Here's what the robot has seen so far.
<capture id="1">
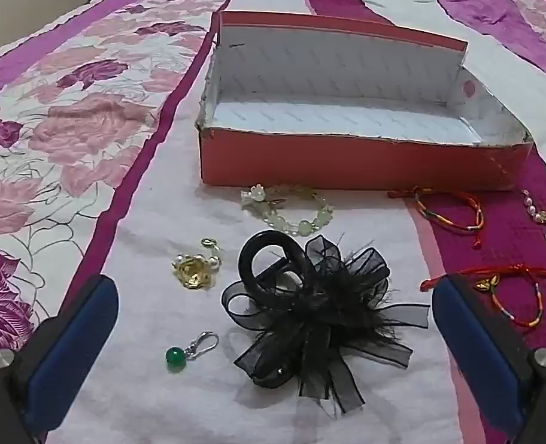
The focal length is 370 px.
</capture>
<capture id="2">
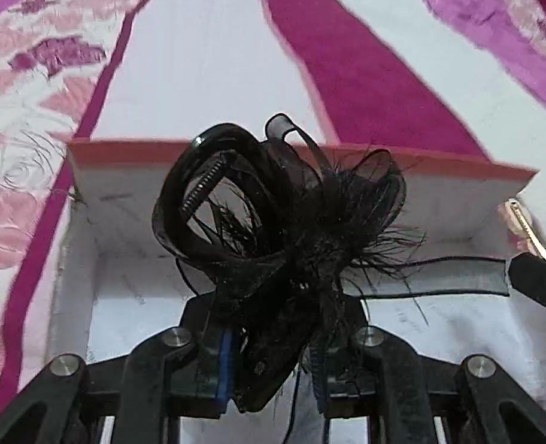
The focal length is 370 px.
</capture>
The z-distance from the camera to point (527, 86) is 0.52 m.
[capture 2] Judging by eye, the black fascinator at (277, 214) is 0.10 m from the camera.
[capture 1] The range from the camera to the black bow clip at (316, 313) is 0.15 m.
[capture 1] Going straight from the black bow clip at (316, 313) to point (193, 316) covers 0.07 m.
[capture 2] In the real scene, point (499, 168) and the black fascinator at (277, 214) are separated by 0.17 m, point to point.
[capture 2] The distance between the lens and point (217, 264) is 0.09 m.
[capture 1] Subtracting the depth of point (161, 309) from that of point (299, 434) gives -0.04 m.
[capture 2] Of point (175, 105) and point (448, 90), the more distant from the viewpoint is point (448, 90).
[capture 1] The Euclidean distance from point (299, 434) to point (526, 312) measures 0.15 m.
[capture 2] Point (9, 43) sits 0.34 m from the camera.
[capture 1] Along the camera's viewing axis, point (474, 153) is 0.24 m out.
